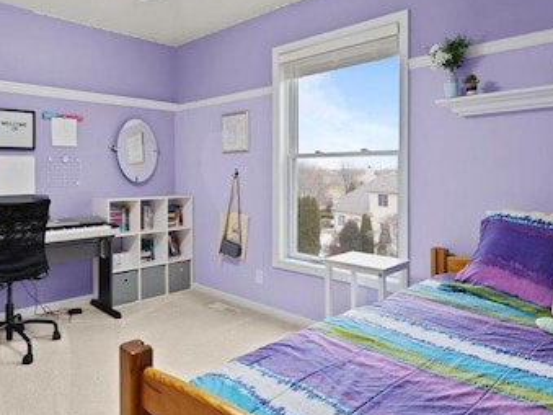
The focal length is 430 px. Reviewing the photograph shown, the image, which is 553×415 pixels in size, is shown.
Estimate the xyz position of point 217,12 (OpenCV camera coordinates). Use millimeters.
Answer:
(-535, -1740, 3616)

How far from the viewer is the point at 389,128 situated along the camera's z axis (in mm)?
3210

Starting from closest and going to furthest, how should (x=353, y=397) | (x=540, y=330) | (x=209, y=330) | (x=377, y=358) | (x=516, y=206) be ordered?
(x=353, y=397) < (x=377, y=358) < (x=540, y=330) < (x=516, y=206) < (x=209, y=330)

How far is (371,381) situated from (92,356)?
216 centimetres

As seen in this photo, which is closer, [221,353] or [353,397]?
[353,397]

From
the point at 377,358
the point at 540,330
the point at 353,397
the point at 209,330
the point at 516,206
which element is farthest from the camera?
the point at 209,330

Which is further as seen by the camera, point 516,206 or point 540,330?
point 516,206

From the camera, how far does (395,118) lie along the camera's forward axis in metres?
3.17

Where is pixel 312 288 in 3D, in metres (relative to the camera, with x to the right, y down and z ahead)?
(0.24, 0.62, 3.57)

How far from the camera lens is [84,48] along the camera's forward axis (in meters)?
3.65

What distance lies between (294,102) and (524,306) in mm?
2295

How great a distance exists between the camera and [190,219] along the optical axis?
441 centimetres

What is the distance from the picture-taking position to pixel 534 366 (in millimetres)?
1496

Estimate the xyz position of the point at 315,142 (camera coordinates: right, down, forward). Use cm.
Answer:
(29, -55, 362)

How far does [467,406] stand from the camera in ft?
4.04

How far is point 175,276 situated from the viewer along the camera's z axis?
14.1 ft

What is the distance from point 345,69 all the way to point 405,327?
2.24 meters

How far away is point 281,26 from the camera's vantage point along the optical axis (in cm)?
361

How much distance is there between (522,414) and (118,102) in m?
3.78

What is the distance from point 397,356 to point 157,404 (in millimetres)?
798

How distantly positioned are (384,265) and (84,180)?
8.69ft

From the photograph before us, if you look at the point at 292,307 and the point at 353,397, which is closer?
the point at 353,397

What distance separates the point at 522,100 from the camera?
8.36 ft
